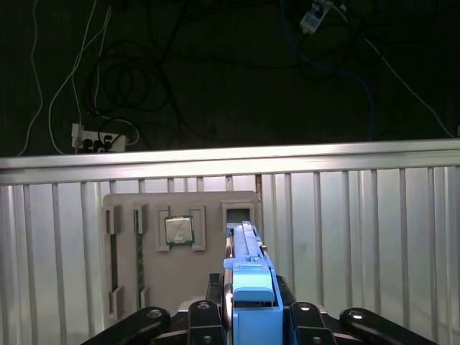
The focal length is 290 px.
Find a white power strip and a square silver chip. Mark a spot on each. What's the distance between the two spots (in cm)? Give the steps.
White power strip: at (80, 134), depth ≈ 119.6 cm
Square silver chip: at (180, 230), depth ≈ 36.8 cm
Offset across the image ≈ 61.9 cm
Depth offset = 119.6 − 36.8 = 82.8 cm
Distance = √(offset across the image² + depth offset²) = √(61.9² + 82.8²) = 103.4 cm
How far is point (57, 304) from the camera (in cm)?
38.8
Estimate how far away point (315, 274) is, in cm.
39.2
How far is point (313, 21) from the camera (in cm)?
121.0
